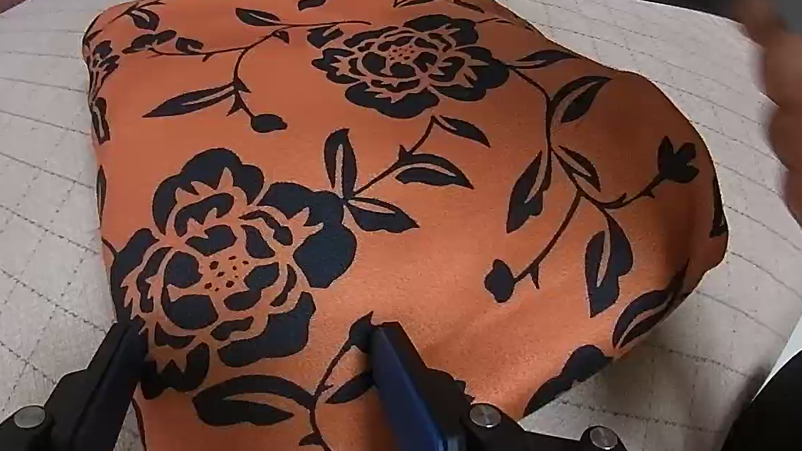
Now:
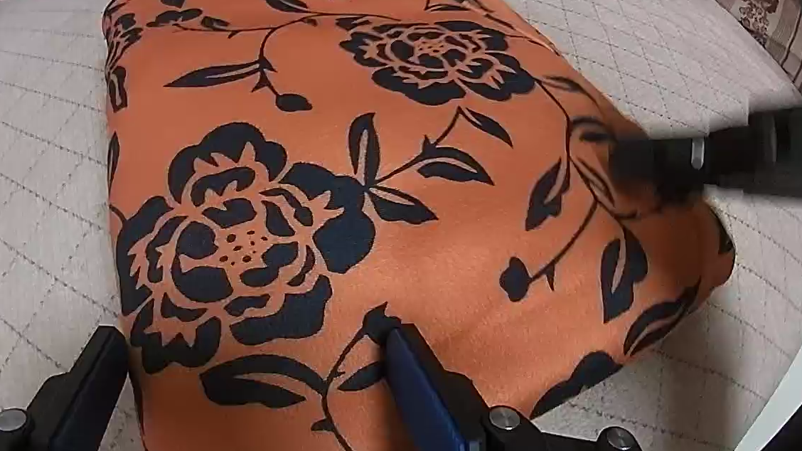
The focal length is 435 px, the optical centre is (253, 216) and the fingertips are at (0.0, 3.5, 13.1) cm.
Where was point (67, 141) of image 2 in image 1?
[58, 166]
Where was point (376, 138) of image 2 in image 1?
[352, 151]
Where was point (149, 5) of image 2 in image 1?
[124, 30]
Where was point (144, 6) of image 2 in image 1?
[120, 32]
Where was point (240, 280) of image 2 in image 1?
[225, 305]
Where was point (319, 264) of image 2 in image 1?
[301, 281]
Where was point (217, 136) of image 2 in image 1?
[196, 165]
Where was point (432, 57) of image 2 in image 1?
[404, 66]
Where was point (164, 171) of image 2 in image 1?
[148, 203]
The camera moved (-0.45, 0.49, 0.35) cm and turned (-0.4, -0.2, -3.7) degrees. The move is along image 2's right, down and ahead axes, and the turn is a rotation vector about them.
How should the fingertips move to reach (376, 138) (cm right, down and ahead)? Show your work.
Match in image 1: (352, 151)
Lens distortion: too large to triangulate
Estimated depth ≈ 13.5 cm
Right of the camera ≈ 4.0 cm
Down from the camera ≈ -2.5 cm
Offset = (right, down, depth) - fingertips = (4.0, -2.5, 13.5) - (0.0, 3.5, 13.1) = (4.0, -6.0, 0.4) cm
Between the fingers? no
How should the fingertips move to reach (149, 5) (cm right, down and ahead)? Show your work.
Match in image 1: (124, 30)
Lens distortion: too large to triangulate
Estimated depth ≈ 21.7 cm
Right of the camera ≈ -5.8 cm
Down from the camera ≈ -11.7 cm
Offset = (right, down, depth) - fingertips = (-5.8, -11.7, 21.7) - (0.0, 3.5, 13.1) = (-5.8, -15.2, 8.6) cm
Between the fingers? no
